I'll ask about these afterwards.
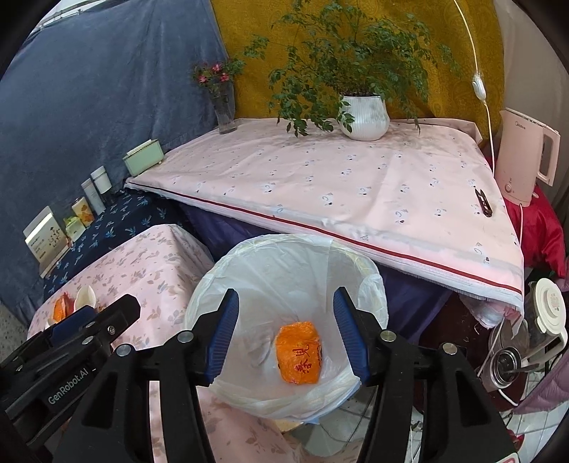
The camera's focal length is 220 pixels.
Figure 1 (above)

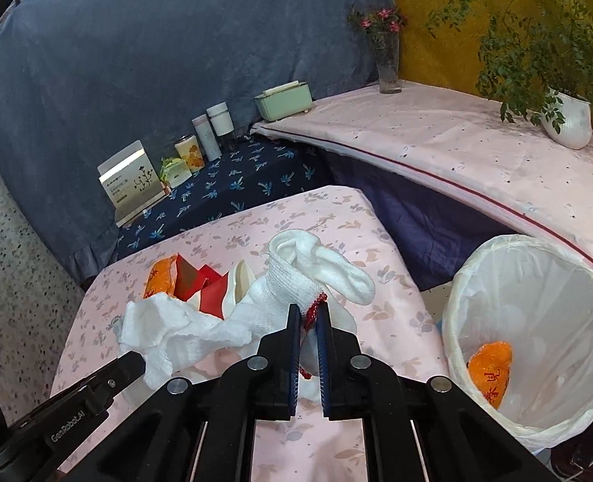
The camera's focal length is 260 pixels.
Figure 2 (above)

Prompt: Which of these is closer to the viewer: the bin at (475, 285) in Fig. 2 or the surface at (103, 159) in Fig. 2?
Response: the bin at (475, 285) in Fig. 2

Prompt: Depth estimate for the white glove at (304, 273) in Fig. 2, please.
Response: 13.7 cm

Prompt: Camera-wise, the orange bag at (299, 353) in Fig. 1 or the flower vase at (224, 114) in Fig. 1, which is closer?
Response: the orange bag

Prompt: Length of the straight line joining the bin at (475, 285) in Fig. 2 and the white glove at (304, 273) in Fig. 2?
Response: 24.1 cm

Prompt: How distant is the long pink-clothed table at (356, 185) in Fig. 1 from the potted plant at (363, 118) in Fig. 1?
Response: 27.8 cm

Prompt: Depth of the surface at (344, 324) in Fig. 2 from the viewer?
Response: 13.6 cm

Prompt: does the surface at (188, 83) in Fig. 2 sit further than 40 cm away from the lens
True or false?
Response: true

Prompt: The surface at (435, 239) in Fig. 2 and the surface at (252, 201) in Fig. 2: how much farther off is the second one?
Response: 10.8 cm

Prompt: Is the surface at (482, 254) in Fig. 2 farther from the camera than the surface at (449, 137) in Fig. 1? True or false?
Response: false

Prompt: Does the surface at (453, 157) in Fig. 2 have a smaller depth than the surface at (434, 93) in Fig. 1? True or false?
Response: true

